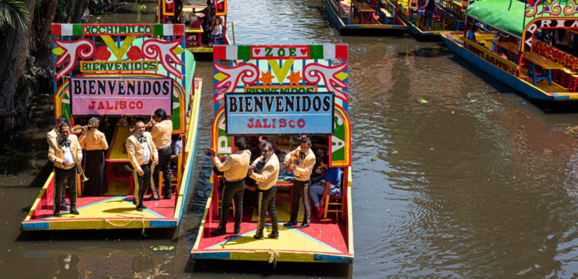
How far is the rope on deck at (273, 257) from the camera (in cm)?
1043.8
